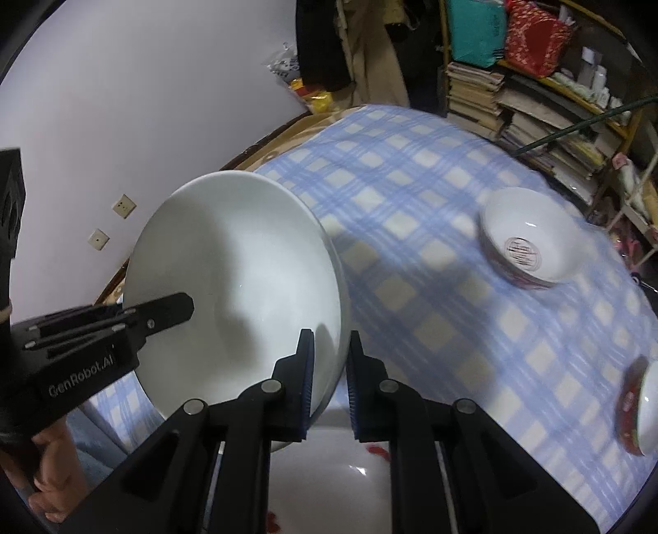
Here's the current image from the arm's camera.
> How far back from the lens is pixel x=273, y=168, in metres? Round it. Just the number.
0.35
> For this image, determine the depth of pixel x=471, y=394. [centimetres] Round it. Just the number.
16
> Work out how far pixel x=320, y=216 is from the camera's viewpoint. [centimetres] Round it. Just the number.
28
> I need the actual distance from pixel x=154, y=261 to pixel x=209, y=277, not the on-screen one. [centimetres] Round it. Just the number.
4
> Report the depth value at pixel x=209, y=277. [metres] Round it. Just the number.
0.15
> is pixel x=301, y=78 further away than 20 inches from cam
Yes.
